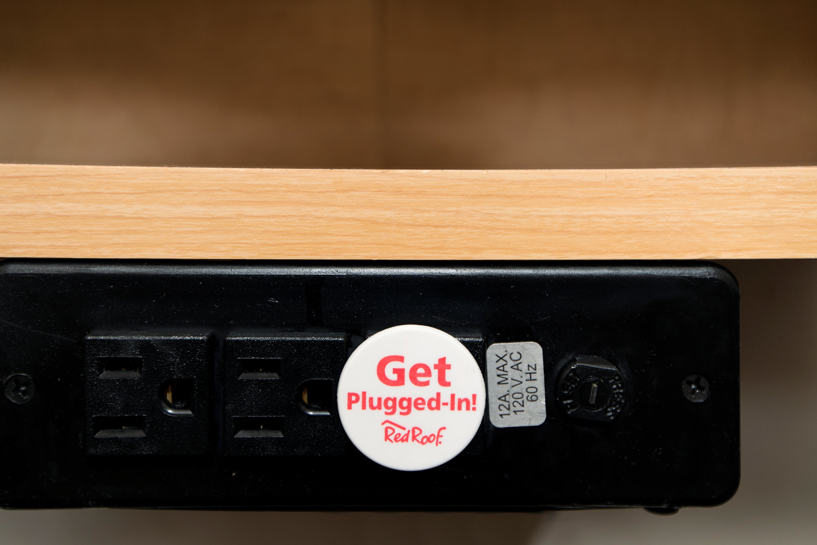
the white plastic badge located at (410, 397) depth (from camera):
13 cm
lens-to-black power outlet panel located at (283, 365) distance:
13 cm
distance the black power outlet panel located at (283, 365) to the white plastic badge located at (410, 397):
3 cm
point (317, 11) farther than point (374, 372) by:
6 cm
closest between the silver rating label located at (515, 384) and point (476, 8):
the silver rating label located at (515, 384)
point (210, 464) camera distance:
14 cm
